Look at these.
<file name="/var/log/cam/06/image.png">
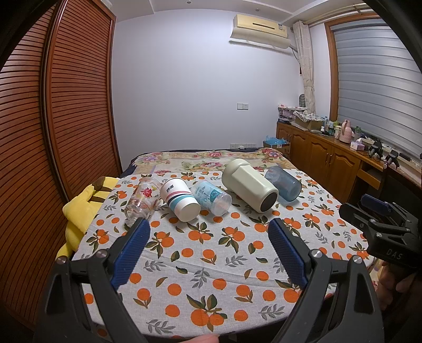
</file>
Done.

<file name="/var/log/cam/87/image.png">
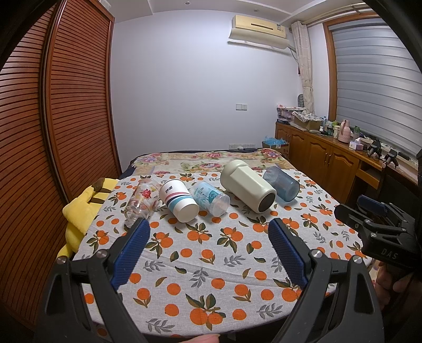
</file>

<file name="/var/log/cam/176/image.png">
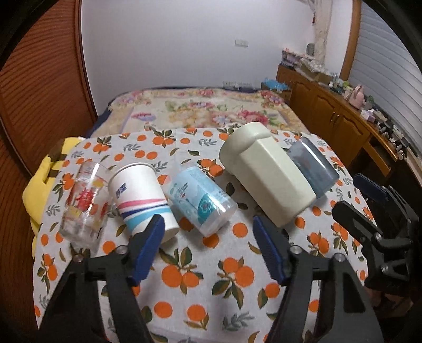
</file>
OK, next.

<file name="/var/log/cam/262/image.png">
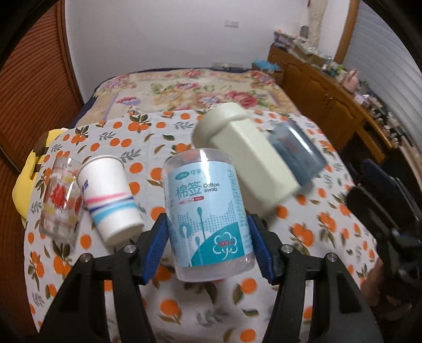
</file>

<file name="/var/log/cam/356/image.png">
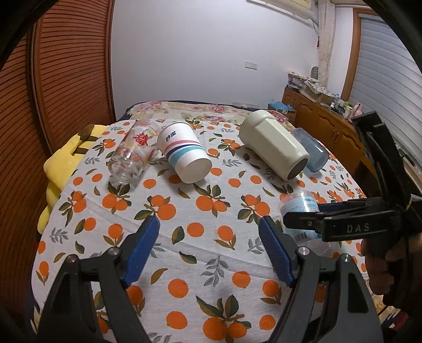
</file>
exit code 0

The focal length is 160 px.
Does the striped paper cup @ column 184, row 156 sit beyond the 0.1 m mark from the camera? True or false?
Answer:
true
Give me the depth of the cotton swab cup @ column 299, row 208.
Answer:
I'd estimate 0.16 m.
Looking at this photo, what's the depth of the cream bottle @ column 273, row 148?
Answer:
0.26 m from the camera.
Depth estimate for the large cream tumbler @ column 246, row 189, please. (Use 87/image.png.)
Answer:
Estimated at 0.36 m.
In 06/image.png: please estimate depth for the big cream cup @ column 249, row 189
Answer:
It's about 0.35 m away.
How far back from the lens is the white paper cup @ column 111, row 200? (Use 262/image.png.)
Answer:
That's 0.14 m.
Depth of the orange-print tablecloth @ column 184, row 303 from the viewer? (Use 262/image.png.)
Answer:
About 0.14 m from the camera.
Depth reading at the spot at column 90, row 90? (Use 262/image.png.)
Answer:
It's roughly 1.49 m from the lens.
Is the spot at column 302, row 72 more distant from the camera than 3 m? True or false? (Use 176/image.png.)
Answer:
false
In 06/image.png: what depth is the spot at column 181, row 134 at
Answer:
Its depth is about 2.23 m.
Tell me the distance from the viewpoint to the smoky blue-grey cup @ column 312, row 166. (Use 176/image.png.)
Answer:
It's roughly 0.23 m from the lens.
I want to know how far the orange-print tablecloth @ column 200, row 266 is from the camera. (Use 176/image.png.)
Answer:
The orange-print tablecloth @ column 200, row 266 sits about 0.17 m away.
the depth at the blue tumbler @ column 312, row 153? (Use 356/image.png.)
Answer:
0.30 m or so.
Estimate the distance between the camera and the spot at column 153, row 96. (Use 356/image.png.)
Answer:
1.91 m.
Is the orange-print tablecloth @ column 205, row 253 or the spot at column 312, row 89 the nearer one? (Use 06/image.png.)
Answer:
The orange-print tablecloth @ column 205, row 253, by the look of it.
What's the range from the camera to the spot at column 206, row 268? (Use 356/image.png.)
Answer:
Close to 0.15 m.
